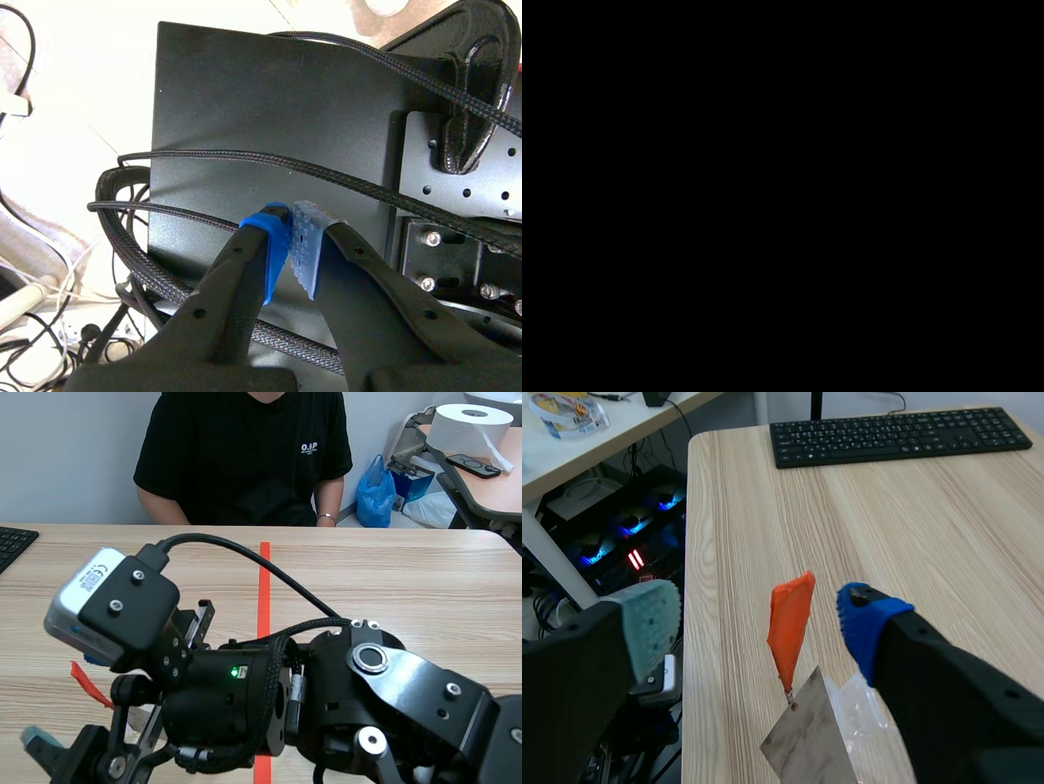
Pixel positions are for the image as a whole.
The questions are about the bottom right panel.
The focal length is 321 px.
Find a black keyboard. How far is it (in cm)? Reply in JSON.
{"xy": [898, 437], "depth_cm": 51.4}
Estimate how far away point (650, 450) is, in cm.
107.8
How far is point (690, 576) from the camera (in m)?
0.363
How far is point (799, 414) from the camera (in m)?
0.839
